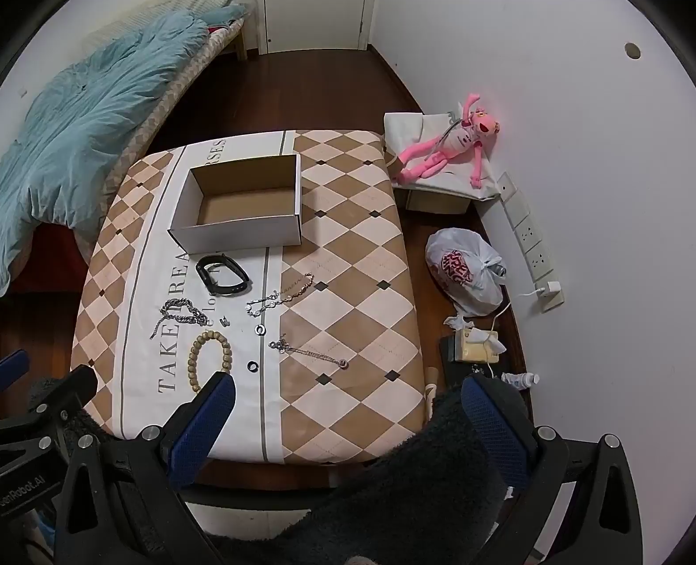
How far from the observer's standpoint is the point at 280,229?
342mm

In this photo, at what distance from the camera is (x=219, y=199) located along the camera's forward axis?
40.5cm

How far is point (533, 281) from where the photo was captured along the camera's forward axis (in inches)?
26.03

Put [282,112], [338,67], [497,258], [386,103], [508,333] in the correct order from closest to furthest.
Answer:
1. [497,258]
2. [508,333]
3. [282,112]
4. [386,103]
5. [338,67]

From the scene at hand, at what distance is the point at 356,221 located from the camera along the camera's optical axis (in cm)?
40.6

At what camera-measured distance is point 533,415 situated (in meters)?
0.628

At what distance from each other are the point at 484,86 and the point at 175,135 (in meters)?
1.504

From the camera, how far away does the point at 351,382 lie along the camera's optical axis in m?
0.312

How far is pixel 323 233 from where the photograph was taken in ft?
1.291

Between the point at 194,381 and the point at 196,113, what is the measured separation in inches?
65.41

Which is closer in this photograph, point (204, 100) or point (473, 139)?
point (473, 139)

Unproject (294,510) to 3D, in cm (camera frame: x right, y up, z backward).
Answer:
(-7.1, -29.6, -25.8)

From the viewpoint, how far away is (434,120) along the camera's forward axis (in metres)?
0.908

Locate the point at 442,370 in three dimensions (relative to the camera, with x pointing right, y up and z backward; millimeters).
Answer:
(282, -260, -748)

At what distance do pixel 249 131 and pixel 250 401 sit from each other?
130.1 centimetres

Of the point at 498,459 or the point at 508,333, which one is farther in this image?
the point at 508,333

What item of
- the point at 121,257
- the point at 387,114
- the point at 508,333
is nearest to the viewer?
the point at 121,257

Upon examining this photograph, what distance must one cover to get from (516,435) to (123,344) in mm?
455

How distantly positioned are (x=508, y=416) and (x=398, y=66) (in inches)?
77.29

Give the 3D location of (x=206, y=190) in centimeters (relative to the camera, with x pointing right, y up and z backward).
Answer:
(-23.6, 15.8, -39.5)

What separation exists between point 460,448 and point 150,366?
1.326ft

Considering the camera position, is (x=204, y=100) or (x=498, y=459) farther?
(x=204, y=100)

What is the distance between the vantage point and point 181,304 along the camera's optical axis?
330 millimetres
